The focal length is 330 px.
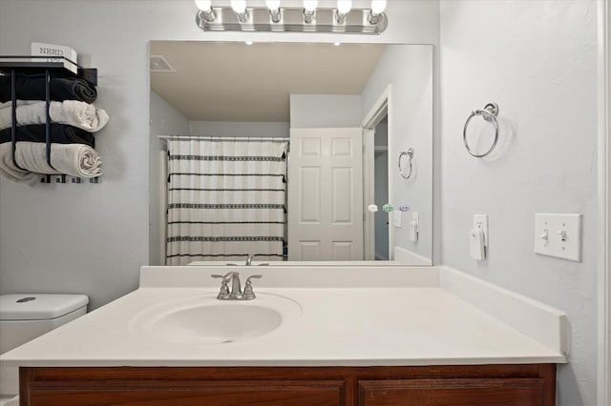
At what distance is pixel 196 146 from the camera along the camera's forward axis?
1.46 meters

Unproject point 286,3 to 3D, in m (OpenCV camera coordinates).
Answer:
(-0.08, -0.86, 1.43)

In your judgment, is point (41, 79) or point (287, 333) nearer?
point (287, 333)

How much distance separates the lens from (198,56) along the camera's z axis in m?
1.46

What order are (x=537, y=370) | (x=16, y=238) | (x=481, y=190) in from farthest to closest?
(x=16, y=238)
(x=481, y=190)
(x=537, y=370)

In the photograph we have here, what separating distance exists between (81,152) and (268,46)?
876 mm

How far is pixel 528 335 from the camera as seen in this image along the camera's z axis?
2.92ft

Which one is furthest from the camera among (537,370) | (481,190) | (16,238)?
(16,238)

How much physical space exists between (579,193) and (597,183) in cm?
5

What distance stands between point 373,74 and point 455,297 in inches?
39.1

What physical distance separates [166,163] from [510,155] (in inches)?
51.1

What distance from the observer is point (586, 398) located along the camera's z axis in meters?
0.73

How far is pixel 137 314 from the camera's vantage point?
108 cm

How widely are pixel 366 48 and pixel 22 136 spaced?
4.73ft

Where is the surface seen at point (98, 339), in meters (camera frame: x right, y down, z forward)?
(-0.55, 0.36, 0.88)

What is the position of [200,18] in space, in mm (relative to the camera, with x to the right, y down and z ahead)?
(-435, -768, 1383)

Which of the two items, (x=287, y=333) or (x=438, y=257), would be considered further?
(x=438, y=257)

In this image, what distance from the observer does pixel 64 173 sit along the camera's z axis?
1332mm

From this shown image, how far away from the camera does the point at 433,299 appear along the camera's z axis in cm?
126

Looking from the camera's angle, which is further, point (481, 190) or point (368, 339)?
point (481, 190)

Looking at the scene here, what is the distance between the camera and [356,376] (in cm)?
80

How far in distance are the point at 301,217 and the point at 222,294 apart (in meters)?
0.46

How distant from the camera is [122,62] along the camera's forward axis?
4.64ft
